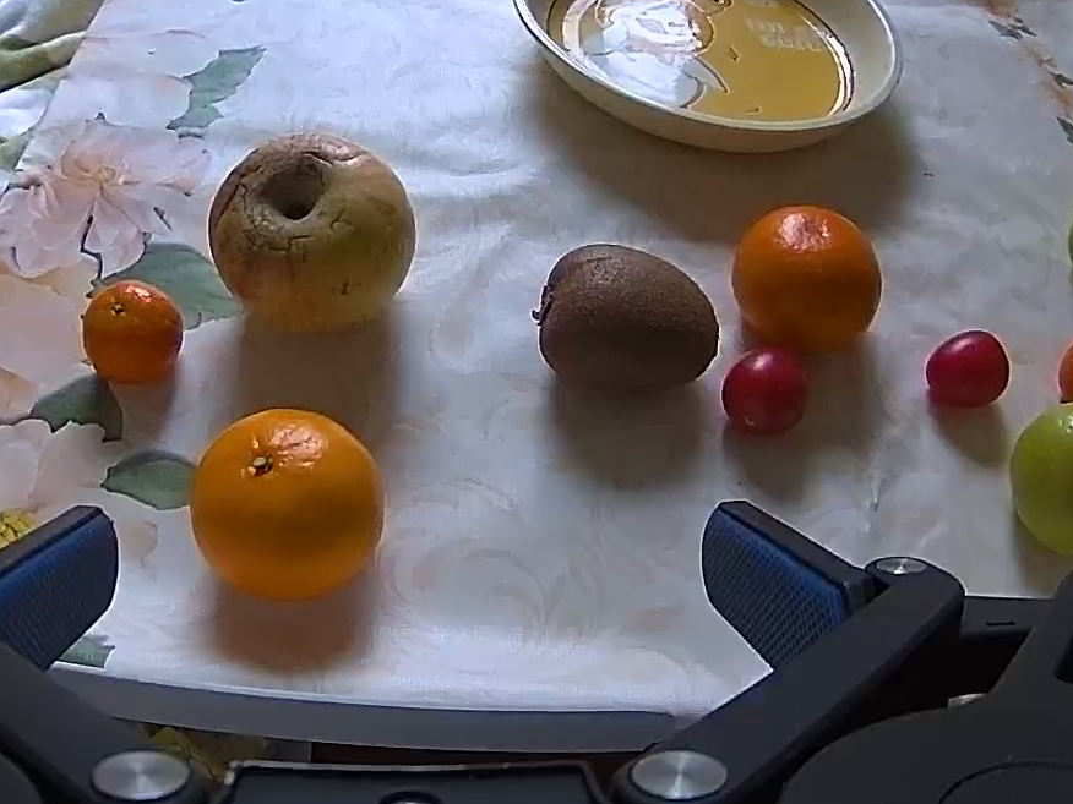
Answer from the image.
Prompt: Which would turn out longer in real life, the small mandarin or the kiwi?
Response: kiwi

Prompt: Along the camera's axes, how far is it from the kiwi at (628, 317) to the yellow apple at (310, 231) in each of left/right, up/down and forward/back? Measure in mm. Roughly is fine.
Response: left 102, up 27, forward 1

Prompt: To bring the small mandarin to the yellow apple, should the robot move it toward the left or the right side of the image?
Response: right

